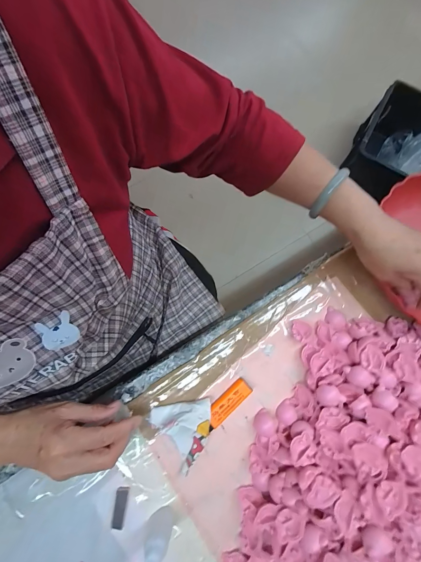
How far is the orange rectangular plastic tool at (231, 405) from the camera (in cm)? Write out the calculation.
Opposite edges: (249, 385), (210, 426)
Physical size across the view ≈ 7.5 cm
Apparent size = √((249 − 210)² + (426 − 385)²) = 57 px
Focal length ≈ 270 px
Distance from the camera = focal length × physical size / apparent size = 270 × 7.5 / 57 = 35.5 cm
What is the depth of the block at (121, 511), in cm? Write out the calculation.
Opposite edges: (123, 486), (116, 530)
Physical size across the view ≈ 5.4 cm
Apparent size = √((123 − 116)² + (530 − 486)²) = 45 px
Distance from the camera = focal length × physical size / apparent size = 270 × 5.4 / 45 = 32.4 cm
